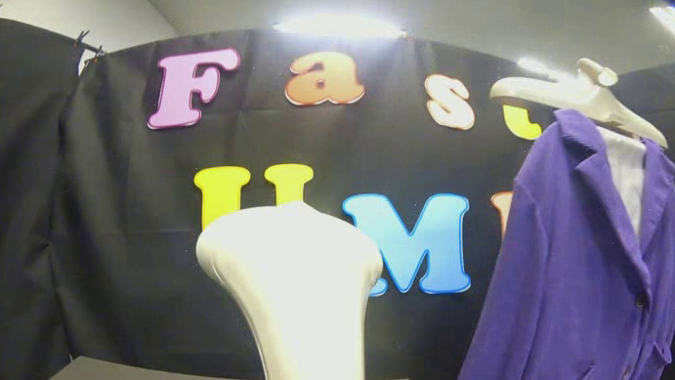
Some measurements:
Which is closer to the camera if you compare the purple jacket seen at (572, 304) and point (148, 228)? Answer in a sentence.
Of the purple jacket seen at (572, 304) and point (148, 228), the lower depth value goes to the purple jacket seen at (572, 304).
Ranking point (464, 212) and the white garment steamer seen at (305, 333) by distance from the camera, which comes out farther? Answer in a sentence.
Depth comparison of point (464, 212) and the white garment steamer seen at (305, 333): the farther is point (464, 212).
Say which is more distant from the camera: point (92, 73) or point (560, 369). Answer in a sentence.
Comparing point (92, 73) with point (560, 369), the object at greater depth is point (92, 73).
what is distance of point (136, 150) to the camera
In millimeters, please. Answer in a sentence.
The depth of point (136, 150) is 758 mm.
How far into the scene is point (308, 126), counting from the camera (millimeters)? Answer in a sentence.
From the viewpoint of this photo, point (308, 126) is 875 mm away.
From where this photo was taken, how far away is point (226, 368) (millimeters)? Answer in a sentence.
The camera is separated from point (226, 368) by 685 mm.
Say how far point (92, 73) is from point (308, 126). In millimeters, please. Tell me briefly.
Straight-line distance, point (92, 73) to point (308, 126): 783 mm.
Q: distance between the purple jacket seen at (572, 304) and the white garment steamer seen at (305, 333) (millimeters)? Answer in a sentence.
The white garment steamer seen at (305, 333) lies at a distance from the purple jacket seen at (572, 304) of about 327 mm.
